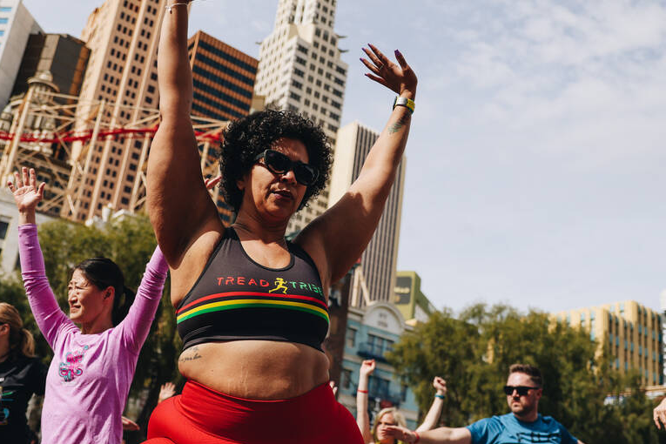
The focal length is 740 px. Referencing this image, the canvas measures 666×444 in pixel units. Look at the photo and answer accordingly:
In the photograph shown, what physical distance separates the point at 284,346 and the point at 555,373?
33.1m

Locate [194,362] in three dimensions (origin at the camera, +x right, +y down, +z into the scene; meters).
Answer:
(-0.38, 0.39, 2.04)

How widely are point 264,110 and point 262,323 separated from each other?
0.85 metres

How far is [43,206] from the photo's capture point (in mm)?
56913

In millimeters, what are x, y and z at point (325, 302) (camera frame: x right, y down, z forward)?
(-24, 245, 2223)

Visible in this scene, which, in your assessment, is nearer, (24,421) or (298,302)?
(298,302)

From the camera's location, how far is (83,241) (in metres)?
29.2

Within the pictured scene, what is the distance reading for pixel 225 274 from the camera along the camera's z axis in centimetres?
210

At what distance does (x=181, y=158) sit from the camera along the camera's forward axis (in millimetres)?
2211

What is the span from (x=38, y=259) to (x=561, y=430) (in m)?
4.04

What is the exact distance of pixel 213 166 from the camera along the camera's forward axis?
77244mm

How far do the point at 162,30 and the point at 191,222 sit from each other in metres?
0.61

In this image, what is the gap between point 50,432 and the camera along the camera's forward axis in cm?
345

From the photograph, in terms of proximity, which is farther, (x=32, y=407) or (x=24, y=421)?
(x=32, y=407)

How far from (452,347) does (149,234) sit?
49.8 feet

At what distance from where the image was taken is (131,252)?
29102 mm

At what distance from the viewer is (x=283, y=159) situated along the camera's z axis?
7.88ft

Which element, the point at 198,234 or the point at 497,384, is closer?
the point at 198,234

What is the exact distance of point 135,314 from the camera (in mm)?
3499

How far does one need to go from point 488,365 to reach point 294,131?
32.5 metres

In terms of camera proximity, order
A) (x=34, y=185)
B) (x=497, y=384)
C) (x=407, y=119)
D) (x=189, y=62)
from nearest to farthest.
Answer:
(x=189, y=62) < (x=407, y=119) < (x=34, y=185) < (x=497, y=384)

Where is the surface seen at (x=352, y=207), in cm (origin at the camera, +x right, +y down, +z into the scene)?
(7, -5, 253)

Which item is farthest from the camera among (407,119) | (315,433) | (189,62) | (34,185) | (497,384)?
(497,384)
